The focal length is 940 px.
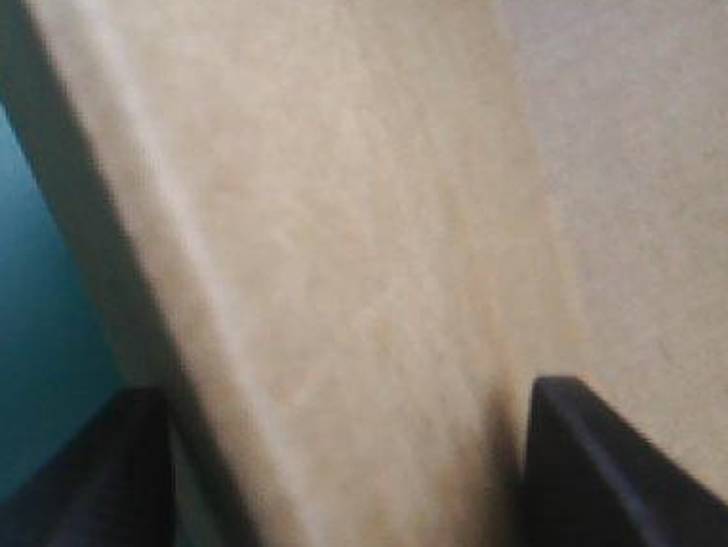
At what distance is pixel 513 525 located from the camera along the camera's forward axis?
0.13m

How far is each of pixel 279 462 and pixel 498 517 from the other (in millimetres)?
46

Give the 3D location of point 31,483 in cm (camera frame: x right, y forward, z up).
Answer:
(-3.2, 9.3, -2.0)

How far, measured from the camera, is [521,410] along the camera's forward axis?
0.14 m

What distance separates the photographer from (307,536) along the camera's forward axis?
0.10 m

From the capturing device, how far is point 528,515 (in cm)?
12.1

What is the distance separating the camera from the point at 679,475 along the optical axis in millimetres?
93

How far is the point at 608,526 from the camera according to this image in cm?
9.1

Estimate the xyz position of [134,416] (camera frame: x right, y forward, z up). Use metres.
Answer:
(-0.026, 0.106, -0.016)

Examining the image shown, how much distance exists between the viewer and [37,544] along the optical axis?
82 mm

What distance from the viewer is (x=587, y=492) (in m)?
0.10

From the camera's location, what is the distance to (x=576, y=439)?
0.330 feet

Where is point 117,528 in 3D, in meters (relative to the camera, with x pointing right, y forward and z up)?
(-0.025, 0.097, -0.026)
